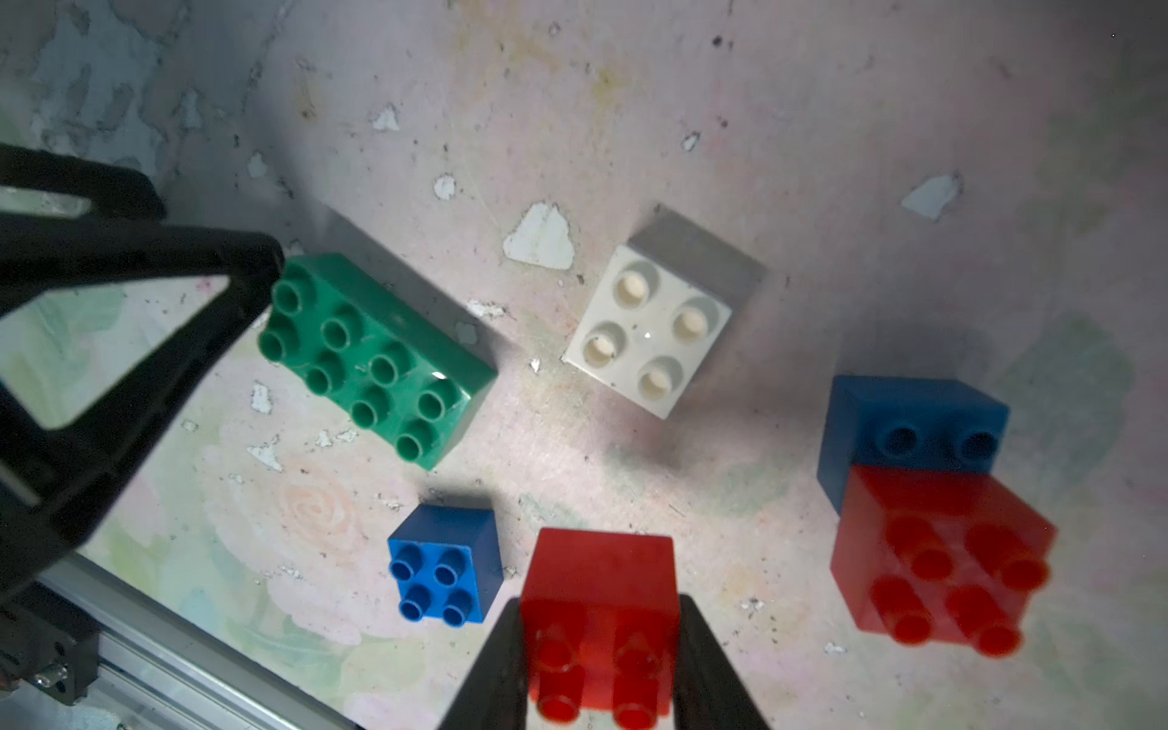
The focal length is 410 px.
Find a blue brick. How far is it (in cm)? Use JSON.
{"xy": [444, 545], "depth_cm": 14.0}
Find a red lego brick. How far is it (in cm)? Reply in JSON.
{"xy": [943, 545], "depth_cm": 8.4}
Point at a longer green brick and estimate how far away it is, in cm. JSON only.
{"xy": [359, 345], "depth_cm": 12.2}
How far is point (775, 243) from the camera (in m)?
0.111
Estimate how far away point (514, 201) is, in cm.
12.1
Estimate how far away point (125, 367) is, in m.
0.169
